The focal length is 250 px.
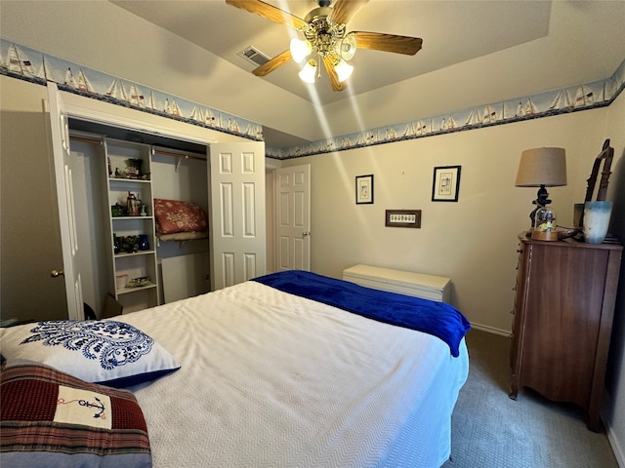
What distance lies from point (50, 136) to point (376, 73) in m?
2.88

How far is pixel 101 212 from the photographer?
9.26 ft

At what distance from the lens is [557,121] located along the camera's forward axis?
242 centimetres

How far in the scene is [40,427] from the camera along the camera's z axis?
1.76ft

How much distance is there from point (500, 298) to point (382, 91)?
2.67 metres

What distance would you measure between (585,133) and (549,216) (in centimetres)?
131

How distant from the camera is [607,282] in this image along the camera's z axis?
153cm

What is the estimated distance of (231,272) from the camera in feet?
10.4

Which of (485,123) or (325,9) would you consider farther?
(485,123)

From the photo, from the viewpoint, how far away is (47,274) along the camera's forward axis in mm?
2021

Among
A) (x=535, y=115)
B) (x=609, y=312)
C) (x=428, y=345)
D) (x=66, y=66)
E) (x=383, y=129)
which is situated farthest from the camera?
(x=383, y=129)

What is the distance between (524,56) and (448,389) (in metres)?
2.71

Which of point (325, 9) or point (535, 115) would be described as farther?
point (535, 115)

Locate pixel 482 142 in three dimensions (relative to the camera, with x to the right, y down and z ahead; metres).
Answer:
(1.88, -1.01, 2.80)

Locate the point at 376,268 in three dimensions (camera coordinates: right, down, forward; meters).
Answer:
(0.90, 0.49, 3.59)

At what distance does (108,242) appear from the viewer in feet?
9.05

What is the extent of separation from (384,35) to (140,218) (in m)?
3.12

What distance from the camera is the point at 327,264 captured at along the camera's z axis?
4.24 m

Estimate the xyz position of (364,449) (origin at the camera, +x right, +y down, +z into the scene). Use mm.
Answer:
(149, 615, 722)

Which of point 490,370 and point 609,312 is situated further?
point 490,370

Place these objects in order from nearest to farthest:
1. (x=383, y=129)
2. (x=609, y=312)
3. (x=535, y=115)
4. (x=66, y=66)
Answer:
(x=609, y=312) < (x=66, y=66) < (x=535, y=115) < (x=383, y=129)

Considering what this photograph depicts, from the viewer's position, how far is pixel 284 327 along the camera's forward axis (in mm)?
1470

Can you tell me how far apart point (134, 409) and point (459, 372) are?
1513mm
